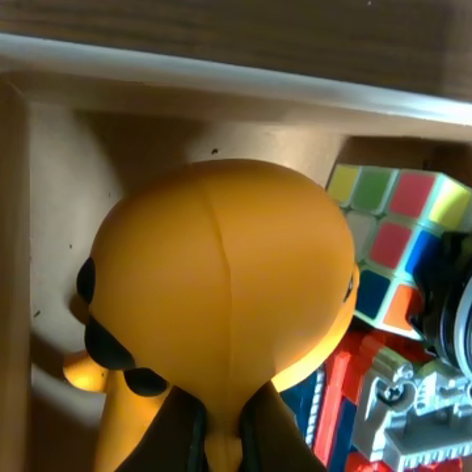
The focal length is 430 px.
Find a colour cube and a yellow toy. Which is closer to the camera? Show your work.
Colour cube: pixel (404, 205), depth ≈ 15.2 cm
Yellow toy: pixel (218, 279), depth ≈ 7.0 cm
Depths: 7.0 < 15.2
Closer: yellow toy
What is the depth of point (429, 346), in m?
0.154
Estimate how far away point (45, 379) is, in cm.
16.7
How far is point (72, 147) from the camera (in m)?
0.153
